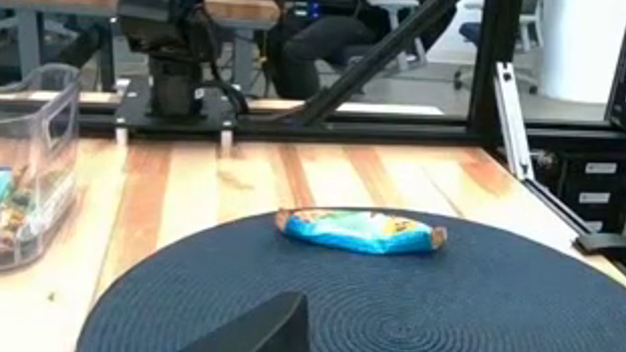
How far back from the lens is pixel (441, 328)? Give it in centimetres.
About 41.3 centimetres
Give the depth of pixel (93, 180) relative to the camera. Give it in centimetres.
About 62.5 centimetres
Find the difference in distance from the camera, pixel (196, 27) versus pixel (162, 230). Give it in centimetres.
About 15.4 centimetres
please estimate depth for pixel (391, 318)
Give it in centimetres.
About 42.2 centimetres
From where the camera stands, is pixel (13, 141) or pixel (276, 324) closer?
Pixel (276, 324)
